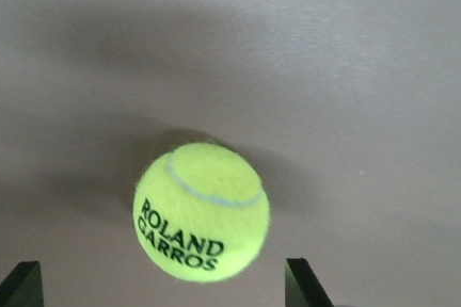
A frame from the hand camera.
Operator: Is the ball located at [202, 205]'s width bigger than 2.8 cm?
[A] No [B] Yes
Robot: B
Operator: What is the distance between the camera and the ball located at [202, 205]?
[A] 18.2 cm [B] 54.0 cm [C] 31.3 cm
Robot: A
